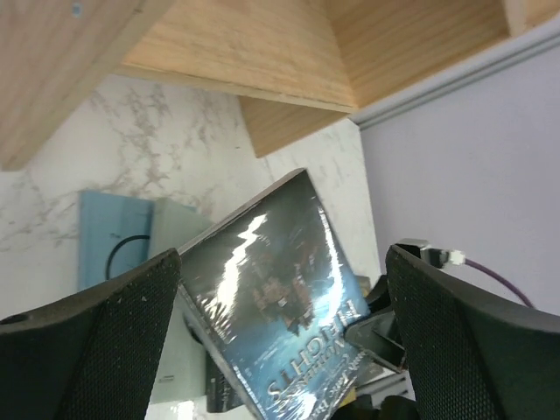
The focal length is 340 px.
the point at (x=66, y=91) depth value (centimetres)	23
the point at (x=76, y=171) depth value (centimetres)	38
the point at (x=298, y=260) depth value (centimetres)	30
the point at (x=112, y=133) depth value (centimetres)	43
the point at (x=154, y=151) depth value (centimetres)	47
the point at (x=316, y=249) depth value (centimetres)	31
